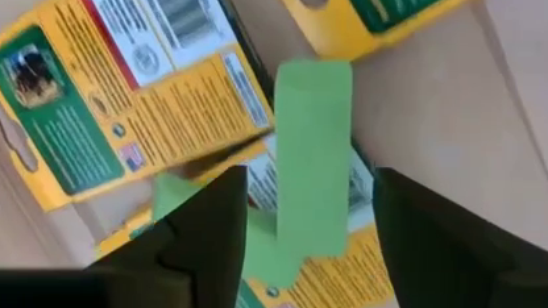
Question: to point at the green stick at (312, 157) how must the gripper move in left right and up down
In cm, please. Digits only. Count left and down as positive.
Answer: -0.1, -0.2

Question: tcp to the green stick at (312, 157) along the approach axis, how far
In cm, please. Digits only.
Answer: 1.2

